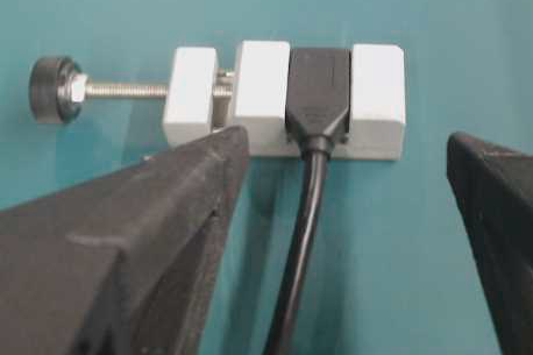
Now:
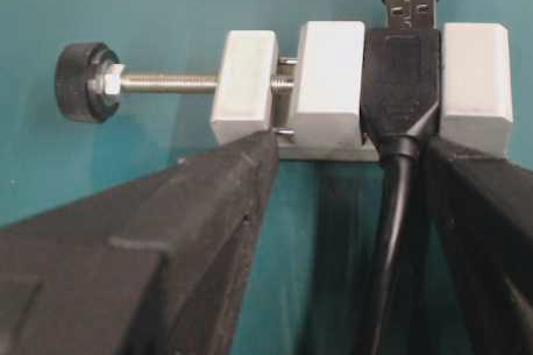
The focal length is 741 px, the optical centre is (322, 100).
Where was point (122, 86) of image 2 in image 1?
[86, 94]
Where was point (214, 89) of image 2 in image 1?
[165, 96]
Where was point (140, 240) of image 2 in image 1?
on the gripper
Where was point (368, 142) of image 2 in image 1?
[292, 141]
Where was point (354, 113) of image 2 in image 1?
[280, 117]
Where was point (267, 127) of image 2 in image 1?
[214, 128]
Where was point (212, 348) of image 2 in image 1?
on the gripper
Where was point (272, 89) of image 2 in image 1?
[214, 96]
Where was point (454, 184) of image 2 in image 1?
on the gripper
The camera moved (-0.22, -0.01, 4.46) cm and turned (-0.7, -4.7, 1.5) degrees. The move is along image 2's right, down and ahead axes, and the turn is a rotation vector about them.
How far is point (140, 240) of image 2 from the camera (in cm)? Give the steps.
Same point in image 1: it moves with the camera, so can't triangulate
Depth: about 9.1 cm
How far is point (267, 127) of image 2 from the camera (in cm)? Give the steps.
Same point in image 1: (214, 128)
Lens distortion: small
Corrected for the turn = (214, 128) rotated by (0.7, 4.7, -1.5) degrees = (276, 121)
Parallax in x = 276 - 267 = 9 px, too small to triangulate
Depth: about 16.7 cm
